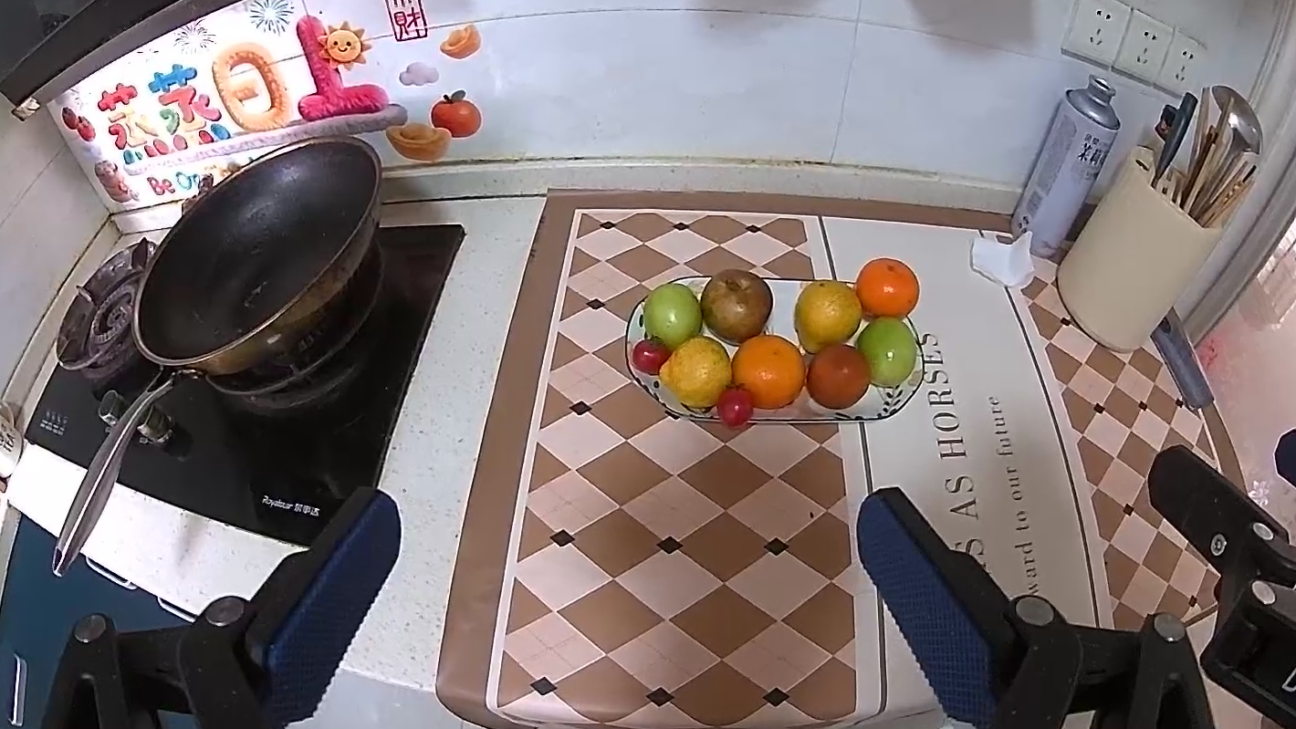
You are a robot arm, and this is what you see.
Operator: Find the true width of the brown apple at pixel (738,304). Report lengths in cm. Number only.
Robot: 6.5
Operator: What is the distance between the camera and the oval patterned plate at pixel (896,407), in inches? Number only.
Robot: 17.5
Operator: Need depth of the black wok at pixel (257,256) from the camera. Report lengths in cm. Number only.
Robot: 55.0
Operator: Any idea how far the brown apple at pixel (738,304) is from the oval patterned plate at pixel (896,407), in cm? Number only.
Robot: 16.9
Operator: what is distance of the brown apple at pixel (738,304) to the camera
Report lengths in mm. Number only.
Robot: 480
